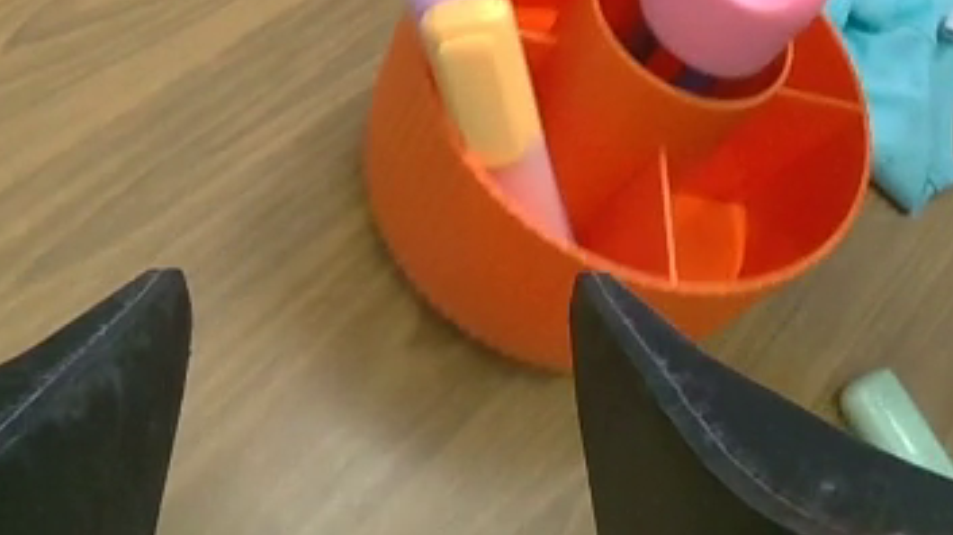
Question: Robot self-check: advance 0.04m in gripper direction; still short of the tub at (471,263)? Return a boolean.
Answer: True

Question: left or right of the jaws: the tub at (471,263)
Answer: Right.

